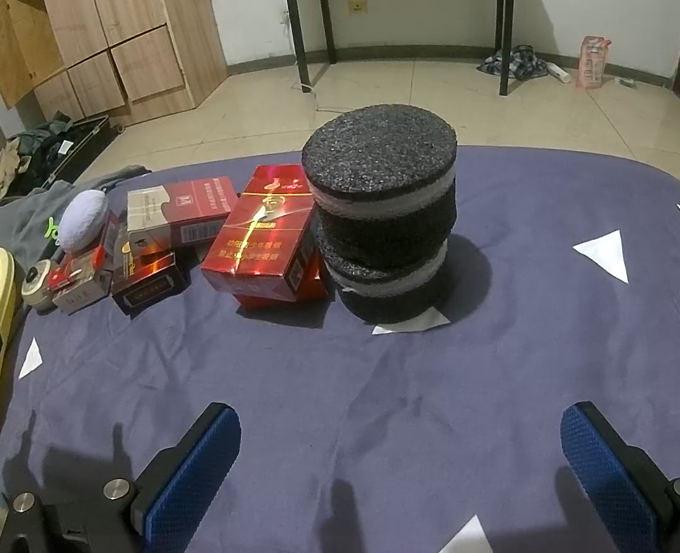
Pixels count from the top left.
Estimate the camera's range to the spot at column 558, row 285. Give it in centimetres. Approx. 24.3 cm.
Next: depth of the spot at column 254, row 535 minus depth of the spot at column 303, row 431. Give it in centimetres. Approx. -3.8 cm.
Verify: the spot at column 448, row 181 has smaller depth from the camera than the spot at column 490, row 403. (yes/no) Yes.
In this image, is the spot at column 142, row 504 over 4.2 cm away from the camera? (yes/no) Yes.
